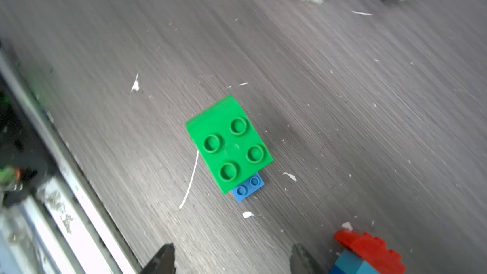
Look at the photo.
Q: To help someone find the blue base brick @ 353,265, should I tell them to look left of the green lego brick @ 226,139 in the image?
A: no
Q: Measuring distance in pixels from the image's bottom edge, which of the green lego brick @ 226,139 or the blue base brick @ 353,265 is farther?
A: the green lego brick
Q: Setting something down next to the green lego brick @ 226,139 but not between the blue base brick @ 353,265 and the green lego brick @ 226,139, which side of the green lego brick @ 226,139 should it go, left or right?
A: left
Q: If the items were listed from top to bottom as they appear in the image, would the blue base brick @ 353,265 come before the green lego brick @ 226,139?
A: no
